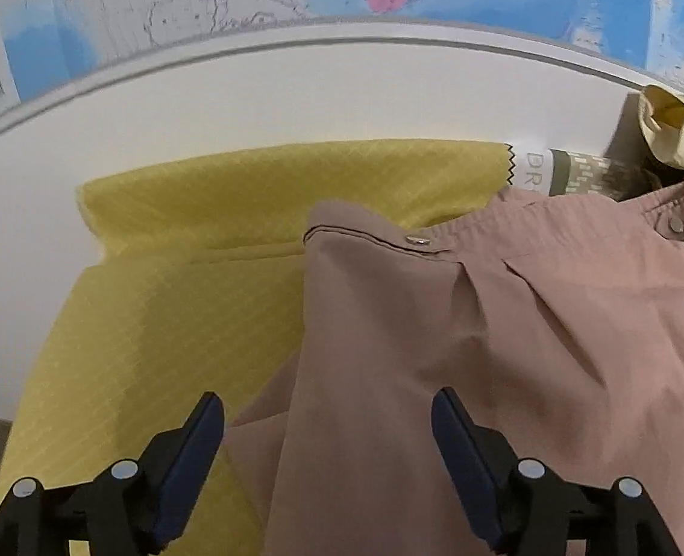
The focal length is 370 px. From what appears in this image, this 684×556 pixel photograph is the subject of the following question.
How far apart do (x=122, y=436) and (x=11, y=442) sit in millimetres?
99

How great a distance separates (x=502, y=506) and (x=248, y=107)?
1.034 ft

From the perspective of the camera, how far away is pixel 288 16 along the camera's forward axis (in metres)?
0.236

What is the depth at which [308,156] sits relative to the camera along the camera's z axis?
310 mm

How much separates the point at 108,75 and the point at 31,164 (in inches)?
5.55

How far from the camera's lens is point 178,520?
0.066 m

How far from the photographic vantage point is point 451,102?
0.976 feet

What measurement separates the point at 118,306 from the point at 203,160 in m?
0.146

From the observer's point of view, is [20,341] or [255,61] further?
[20,341]

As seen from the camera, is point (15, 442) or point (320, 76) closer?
point (15, 442)

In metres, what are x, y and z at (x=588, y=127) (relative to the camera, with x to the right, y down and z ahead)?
(0.263, -0.164, 0.315)

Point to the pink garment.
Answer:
(536, 345)

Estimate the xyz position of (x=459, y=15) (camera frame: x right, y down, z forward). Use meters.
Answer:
(0.097, -0.214, 0.240)

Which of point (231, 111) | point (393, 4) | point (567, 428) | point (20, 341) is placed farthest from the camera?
point (20, 341)

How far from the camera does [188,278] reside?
28.0cm

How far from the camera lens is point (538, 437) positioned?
14.1 centimetres

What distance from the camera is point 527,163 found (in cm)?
32.4

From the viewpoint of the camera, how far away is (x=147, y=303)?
0.261 meters

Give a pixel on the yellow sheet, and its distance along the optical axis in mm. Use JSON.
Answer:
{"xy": [156, 309], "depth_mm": 255}
